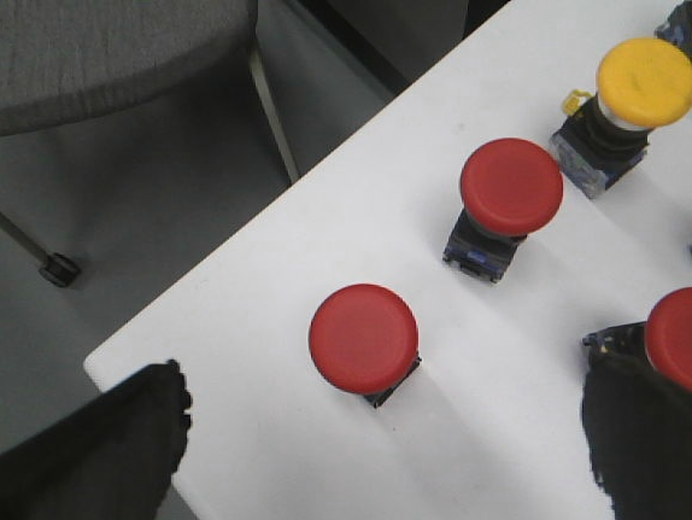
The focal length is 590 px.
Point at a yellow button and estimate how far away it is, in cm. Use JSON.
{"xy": [646, 79], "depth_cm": 23.0}
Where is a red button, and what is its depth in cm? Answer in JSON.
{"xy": [510, 177], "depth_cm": 21.9}
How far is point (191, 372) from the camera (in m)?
0.275
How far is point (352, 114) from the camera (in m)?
1.145
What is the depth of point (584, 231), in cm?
29.2
